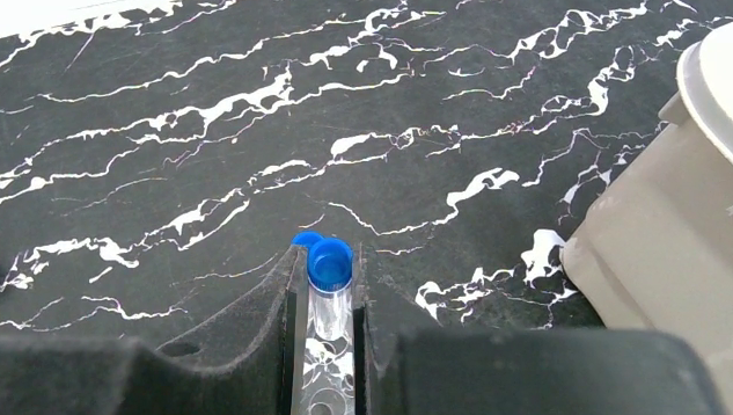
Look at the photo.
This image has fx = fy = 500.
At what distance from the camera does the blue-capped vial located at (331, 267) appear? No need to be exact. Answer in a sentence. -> The blue-capped vial located at (331, 267) is at a depth of 14 centimeters.
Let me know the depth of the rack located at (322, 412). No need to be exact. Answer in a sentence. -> Seen from the camera, the rack located at (322, 412) lies at a depth of 22 centimeters.
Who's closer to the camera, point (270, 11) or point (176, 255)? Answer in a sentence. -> Comparing point (270, 11) and point (176, 255), the smaller distance from the camera belongs to point (176, 255).
